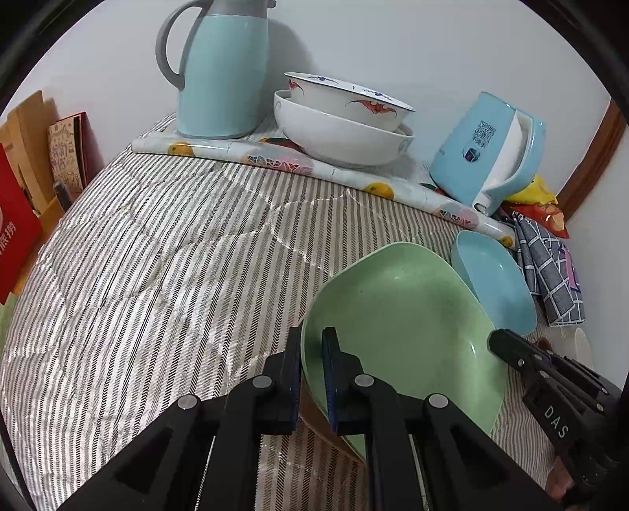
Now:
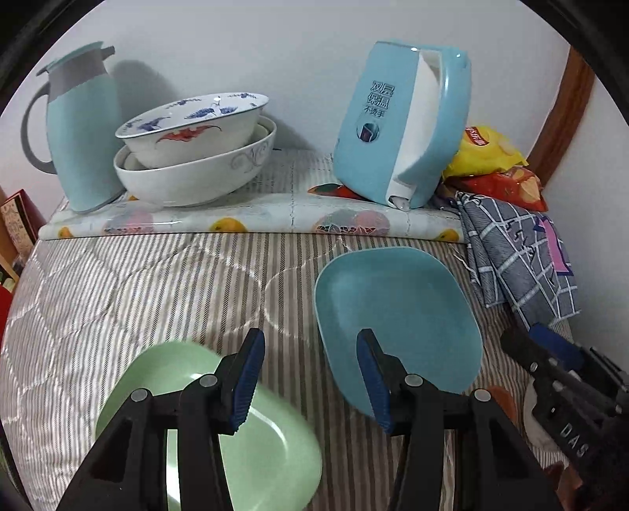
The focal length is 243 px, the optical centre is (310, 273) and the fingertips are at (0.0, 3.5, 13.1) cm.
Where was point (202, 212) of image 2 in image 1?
[357, 172]
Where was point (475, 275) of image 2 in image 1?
[522, 271]
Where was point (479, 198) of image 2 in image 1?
[528, 219]
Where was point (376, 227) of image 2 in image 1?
[471, 221]
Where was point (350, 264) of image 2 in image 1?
[466, 240]
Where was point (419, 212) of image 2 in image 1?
[492, 219]
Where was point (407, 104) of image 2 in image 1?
[500, 144]
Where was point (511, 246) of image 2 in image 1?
[548, 253]
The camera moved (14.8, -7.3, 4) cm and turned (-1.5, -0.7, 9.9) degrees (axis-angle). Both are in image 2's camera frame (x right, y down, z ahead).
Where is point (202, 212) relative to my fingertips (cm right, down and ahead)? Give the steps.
Match in image 1: (357, 172)
Lens distortion: too large to triangulate
Depth: about 22.2 cm
Right of the camera: about -10.9 cm
Down from the camera: about -6.2 cm
From the fingertips = (right, down, depth) - fingertips = (-10.9, -6.2, 22.2) - (0.0, 3.5, 13.1) = (-10.9, -9.7, 9.1) cm
Between the fingers? no
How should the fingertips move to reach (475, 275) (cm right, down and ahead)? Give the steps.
Match in image 1: (522, 271)
Lens distortion: too large to triangulate
Depth: about 23.7 cm
Right of the camera: about 19.3 cm
Down from the camera: about 0.3 cm
From the fingertips = (right, down, depth) - fingertips = (19.3, 0.3, 23.7) - (0.0, 3.5, 13.1) = (19.3, -3.2, 10.6) cm
Between the fingers? no
